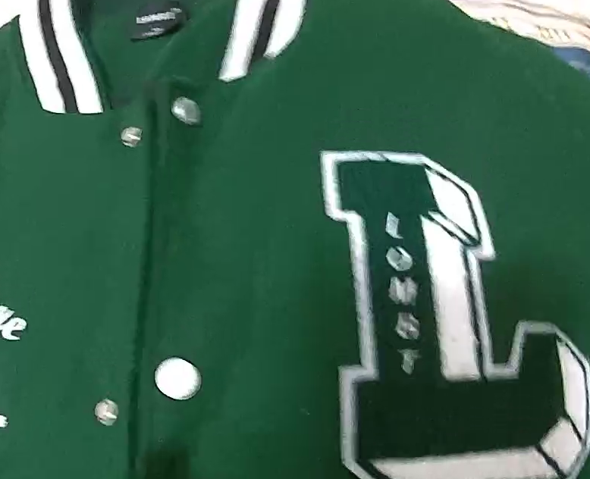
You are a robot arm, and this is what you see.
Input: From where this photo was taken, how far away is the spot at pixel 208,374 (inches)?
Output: 6.5 inches
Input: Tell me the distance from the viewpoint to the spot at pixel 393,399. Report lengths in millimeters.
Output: 159 millimeters
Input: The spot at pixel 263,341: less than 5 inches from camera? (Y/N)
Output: N
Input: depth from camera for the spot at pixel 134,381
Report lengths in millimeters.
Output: 162 millimeters
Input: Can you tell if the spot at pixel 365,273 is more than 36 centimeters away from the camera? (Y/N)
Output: N
